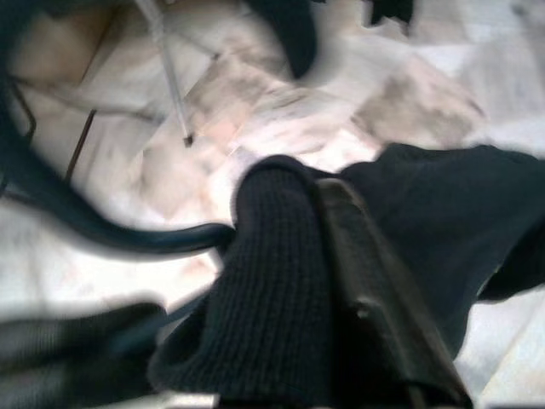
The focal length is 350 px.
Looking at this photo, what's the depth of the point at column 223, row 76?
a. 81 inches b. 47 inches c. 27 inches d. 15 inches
b.
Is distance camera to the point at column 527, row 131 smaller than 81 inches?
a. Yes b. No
a.
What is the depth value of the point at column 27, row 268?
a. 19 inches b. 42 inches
b.
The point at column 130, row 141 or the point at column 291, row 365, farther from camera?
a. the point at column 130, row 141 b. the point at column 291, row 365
a.
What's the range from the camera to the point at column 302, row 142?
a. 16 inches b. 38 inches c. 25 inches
b.
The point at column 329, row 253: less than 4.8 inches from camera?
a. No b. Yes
b.
